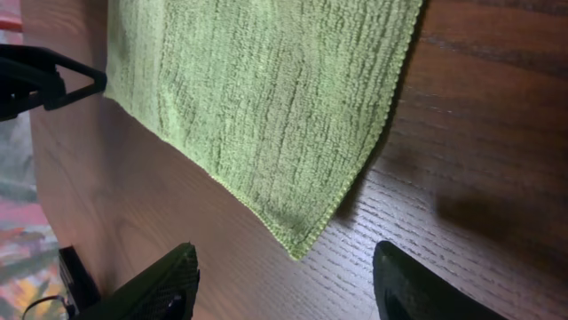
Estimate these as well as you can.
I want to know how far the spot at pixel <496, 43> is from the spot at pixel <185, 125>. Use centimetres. 18.1 centimetres or so.
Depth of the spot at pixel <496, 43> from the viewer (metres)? Roughly 0.088 metres from the viewpoint.
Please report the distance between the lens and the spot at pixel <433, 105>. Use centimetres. About 10.2 centimetres from the camera.
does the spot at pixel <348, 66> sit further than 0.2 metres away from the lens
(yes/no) no
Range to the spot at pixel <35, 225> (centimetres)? Depth: 105.2 centimetres.
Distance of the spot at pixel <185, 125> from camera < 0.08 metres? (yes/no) no
